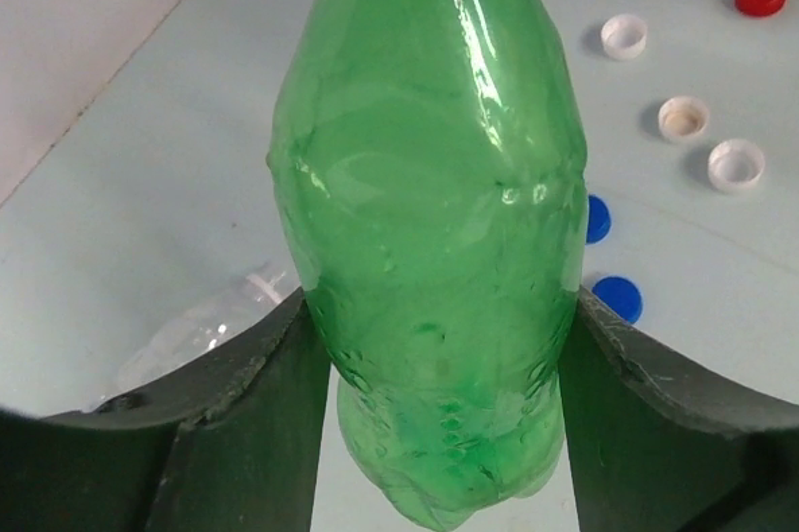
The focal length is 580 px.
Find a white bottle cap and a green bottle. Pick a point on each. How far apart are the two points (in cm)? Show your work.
White bottle cap: at (624, 30), depth ≈ 41.5 cm
Green bottle: at (429, 147), depth ≈ 8.3 cm
Difference across the image ≈ 17.8 cm
Depth difference = 41.5 - 8.3 = 33.2 cm
Distance = √(difference across the image² + depth difference²) = √(17.8² + 33.2²) = 37.7 cm
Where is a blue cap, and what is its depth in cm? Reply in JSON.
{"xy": [600, 214], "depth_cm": 36.0}
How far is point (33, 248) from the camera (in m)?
0.504
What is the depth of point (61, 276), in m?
0.481
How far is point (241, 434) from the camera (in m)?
0.076
